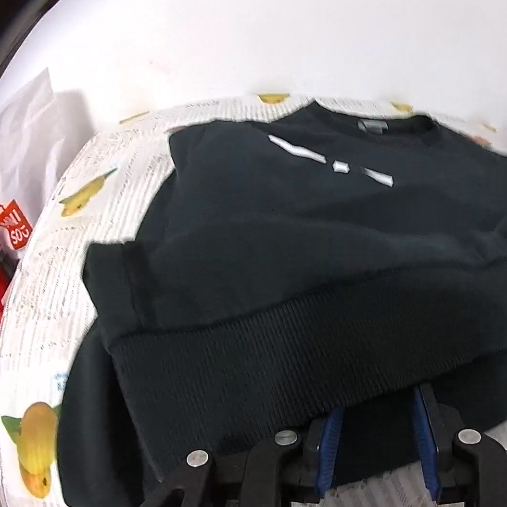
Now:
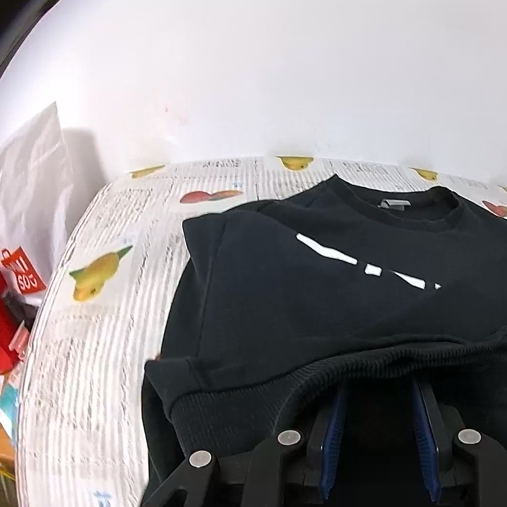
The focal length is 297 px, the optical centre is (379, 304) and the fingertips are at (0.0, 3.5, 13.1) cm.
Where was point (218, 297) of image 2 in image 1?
[192, 185]
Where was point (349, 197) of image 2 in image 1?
[326, 118]
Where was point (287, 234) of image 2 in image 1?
[262, 137]
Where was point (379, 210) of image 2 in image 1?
[357, 130]
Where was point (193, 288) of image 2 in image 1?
[170, 185]
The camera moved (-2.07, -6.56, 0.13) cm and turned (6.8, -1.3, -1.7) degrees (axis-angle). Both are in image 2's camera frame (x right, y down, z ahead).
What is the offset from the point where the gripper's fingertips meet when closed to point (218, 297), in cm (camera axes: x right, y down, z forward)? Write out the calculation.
Same point in image 1: (192, 185)
Lens distortion: too large to triangulate
Depth ≈ 18.3 cm
Right of the camera ≈ -11.1 cm
Down from the camera ≈ -0.4 cm
From the fingertips = (right, down, depth) - fingertips = (-11.1, -0.4, 18.3) - (0.0, 3.5, 13.1) = (-11.1, -3.9, 5.2) cm
Is that point where the fingertips would close? no
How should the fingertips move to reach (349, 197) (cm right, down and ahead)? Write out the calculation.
Same point in image 1: (326, 118)
Lens distortion: too large to triangulate
Depth ≈ 31.4 cm
Right of the camera ≈ -3.3 cm
Down from the camera ≈ -11.9 cm
From the fingertips = (right, down, depth) - fingertips = (-3.3, -11.9, 31.4) - (0.0, 3.5, 13.1) = (-3.3, -15.4, 18.3) cm
Is that point where the fingertips would close? no
